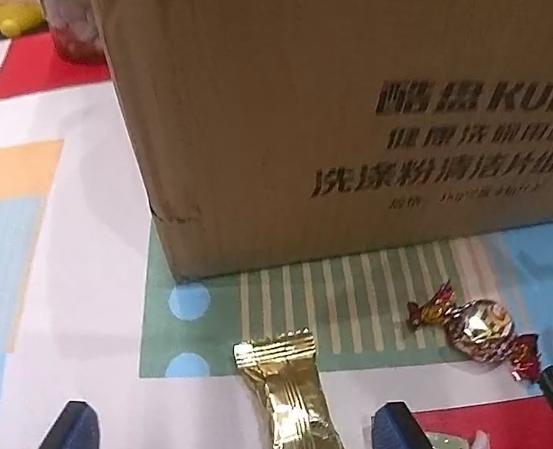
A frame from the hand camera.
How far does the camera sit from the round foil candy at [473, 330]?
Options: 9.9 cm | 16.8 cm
16.8 cm
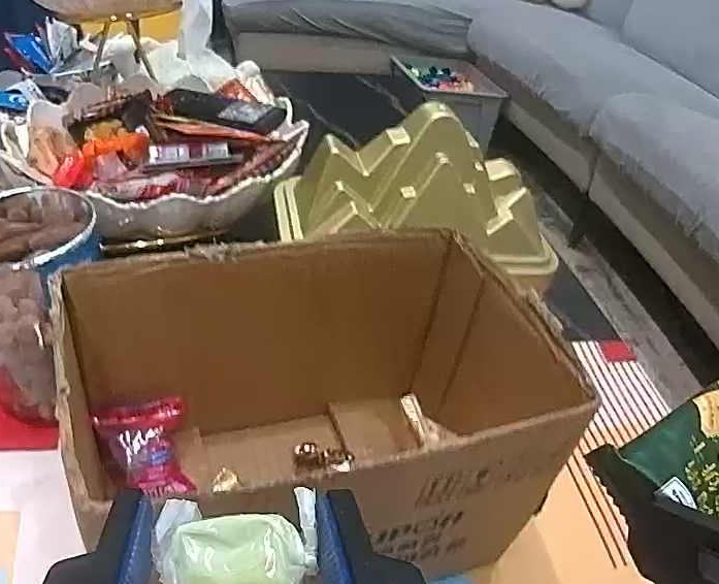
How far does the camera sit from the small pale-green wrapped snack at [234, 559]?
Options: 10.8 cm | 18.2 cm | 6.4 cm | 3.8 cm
10.8 cm
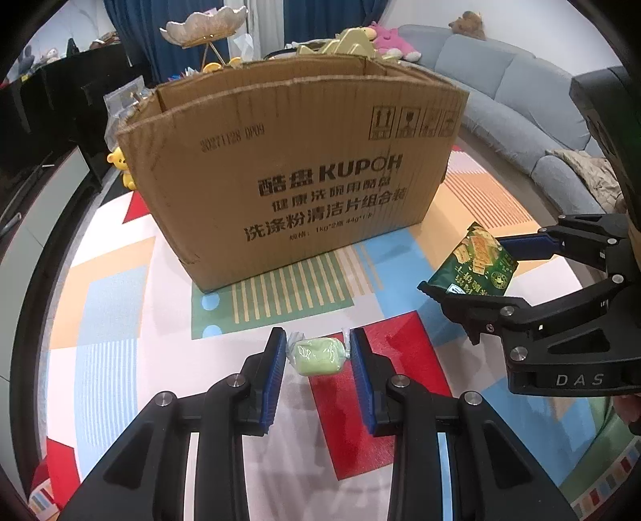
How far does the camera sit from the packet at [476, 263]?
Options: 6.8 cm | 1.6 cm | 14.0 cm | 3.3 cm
14.0 cm
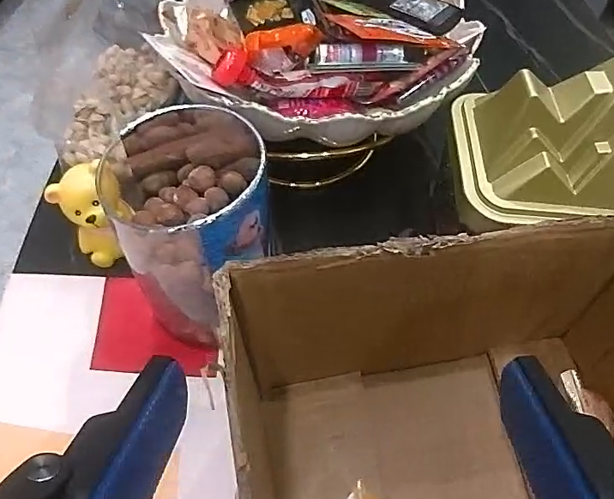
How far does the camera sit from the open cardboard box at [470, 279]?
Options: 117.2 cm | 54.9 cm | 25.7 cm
25.7 cm
